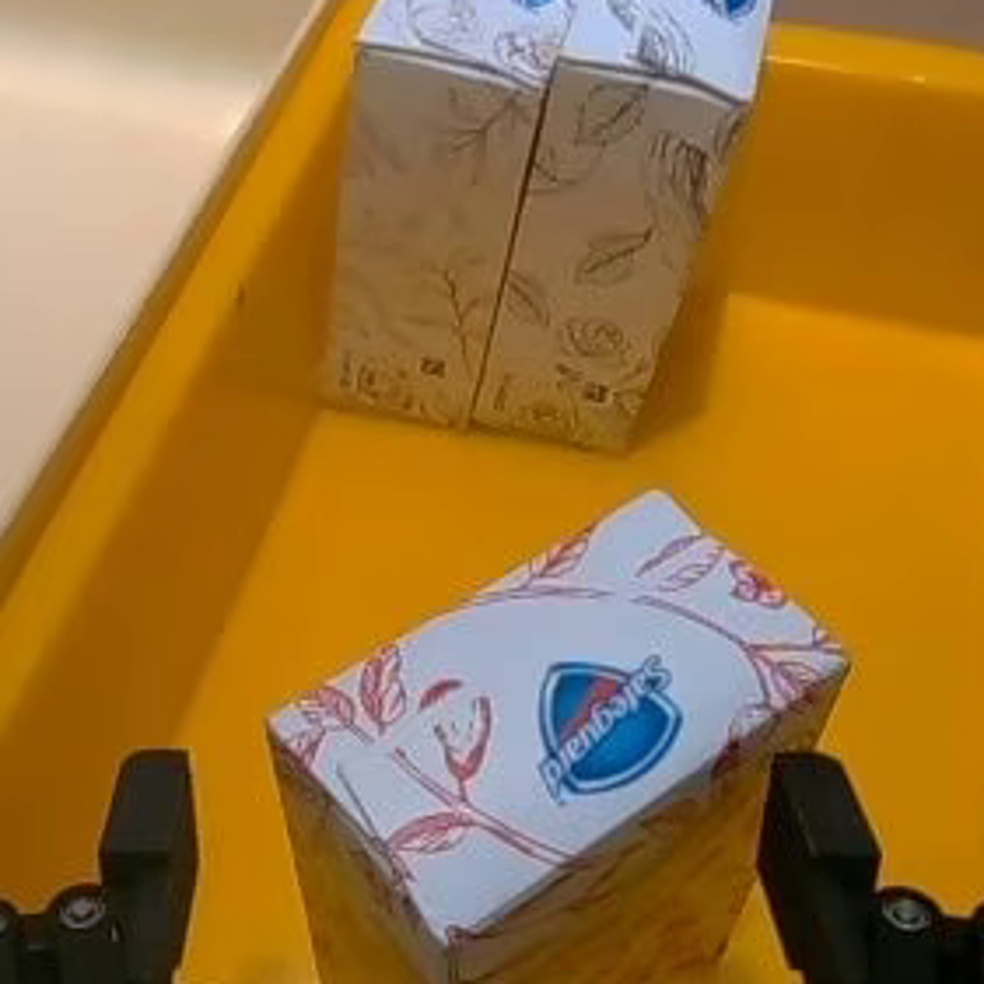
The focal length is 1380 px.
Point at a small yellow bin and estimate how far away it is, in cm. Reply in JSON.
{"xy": [926, 400], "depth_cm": 32.4}
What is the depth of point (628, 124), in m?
0.244
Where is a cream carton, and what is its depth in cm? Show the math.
Position in the image: (653, 85)
Edges: (538, 144), (714, 203)
Size in pixels = √((714 - 538)² + (203 - 144)²) = 186 px
Physical size ≈ 3.4 cm
Distance = focal length · physical size / size in pixels = 1380 · 3.4 / 186 = 25.2 cm
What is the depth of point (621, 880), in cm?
16.5
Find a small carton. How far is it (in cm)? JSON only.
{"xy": [527, 786], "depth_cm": 15.4}
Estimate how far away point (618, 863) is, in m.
0.160
